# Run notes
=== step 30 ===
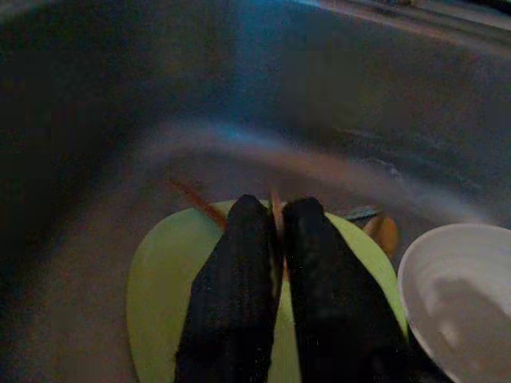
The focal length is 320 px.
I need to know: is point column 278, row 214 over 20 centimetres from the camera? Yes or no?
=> no
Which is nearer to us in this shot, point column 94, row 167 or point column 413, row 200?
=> point column 94, row 167
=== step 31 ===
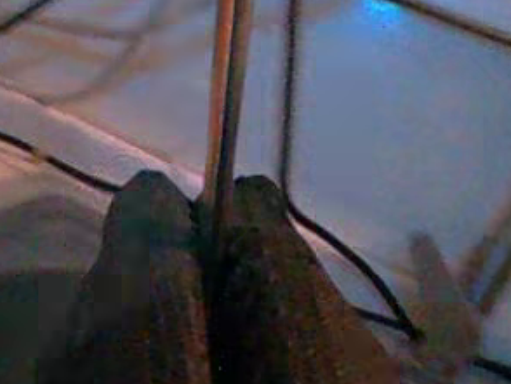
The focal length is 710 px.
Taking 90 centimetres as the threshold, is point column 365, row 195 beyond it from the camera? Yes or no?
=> no
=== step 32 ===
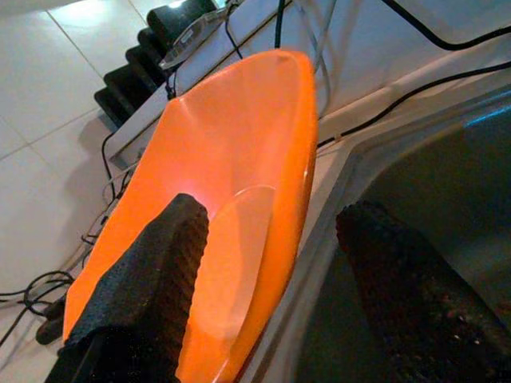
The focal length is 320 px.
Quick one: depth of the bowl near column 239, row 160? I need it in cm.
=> about 20.8 centimetres
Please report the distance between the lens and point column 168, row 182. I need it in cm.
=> about 23.9 centimetres
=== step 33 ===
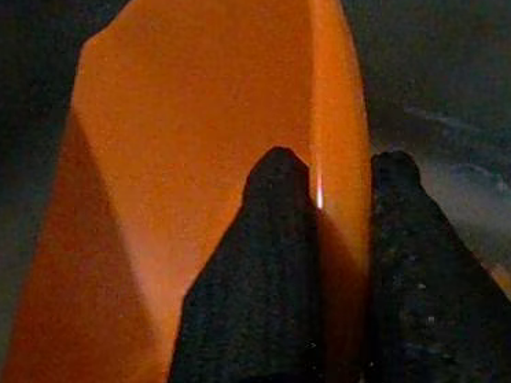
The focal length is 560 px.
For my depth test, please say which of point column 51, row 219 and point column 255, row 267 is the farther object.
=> point column 51, row 219
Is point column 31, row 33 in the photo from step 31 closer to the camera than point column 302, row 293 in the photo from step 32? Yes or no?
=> no
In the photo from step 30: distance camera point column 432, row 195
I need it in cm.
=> about 33.8 centimetres
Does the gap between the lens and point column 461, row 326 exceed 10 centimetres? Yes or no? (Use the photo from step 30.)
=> yes
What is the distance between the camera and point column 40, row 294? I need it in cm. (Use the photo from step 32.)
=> about 63.4 centimetres
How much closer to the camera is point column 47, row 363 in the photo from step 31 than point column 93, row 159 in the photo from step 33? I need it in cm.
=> 15.5 centimetres
